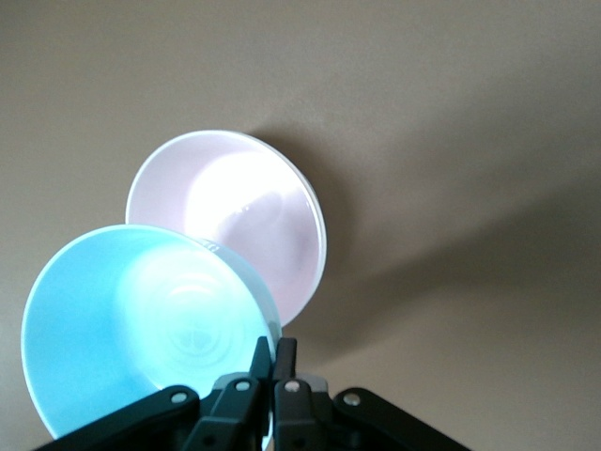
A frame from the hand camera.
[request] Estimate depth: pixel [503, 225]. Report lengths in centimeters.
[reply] approximately 20.5 centimeters
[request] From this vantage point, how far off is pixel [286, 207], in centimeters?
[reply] approximately 23.7 centimeters
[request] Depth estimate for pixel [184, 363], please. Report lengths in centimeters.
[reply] approximately 19.5 centimeters
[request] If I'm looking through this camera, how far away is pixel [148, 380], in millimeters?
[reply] approximately 193 millimeters
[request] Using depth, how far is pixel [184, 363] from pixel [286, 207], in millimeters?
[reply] approximately 110 millimeters
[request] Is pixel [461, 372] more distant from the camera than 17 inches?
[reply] nope
